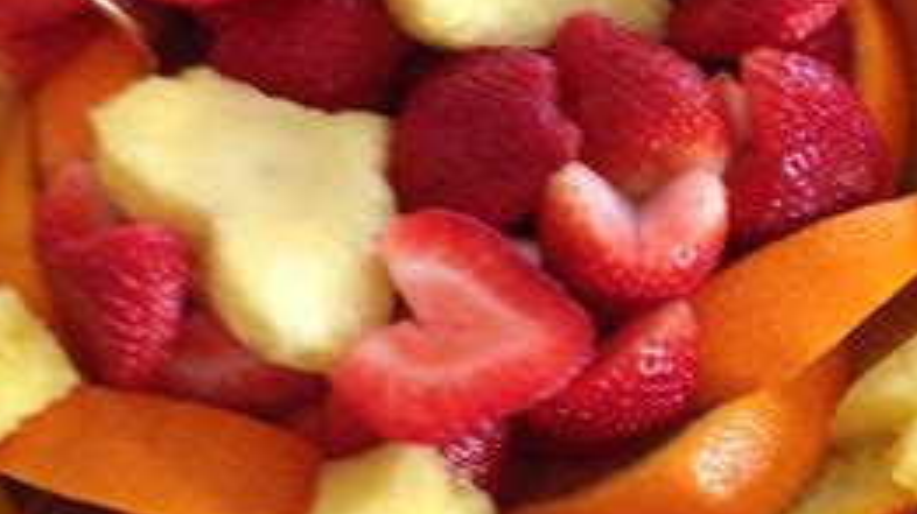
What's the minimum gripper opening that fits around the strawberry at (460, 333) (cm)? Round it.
Approximately 4 cm.
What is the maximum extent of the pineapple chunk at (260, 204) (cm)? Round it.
Approximately 6 cm.
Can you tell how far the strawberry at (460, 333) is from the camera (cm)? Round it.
Approximately 57 cm.
